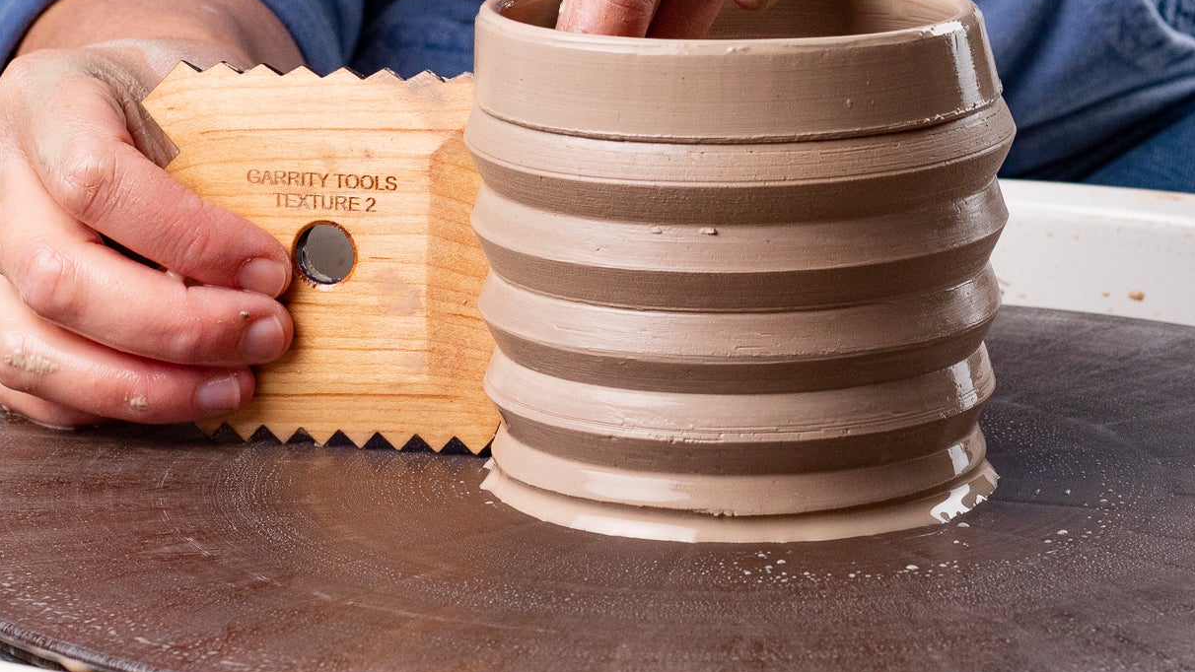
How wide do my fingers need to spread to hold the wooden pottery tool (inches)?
3.1 inches
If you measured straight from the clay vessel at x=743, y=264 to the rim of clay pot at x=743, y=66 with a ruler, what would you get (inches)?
1.5 inches
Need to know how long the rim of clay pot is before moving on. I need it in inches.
4.0 inches
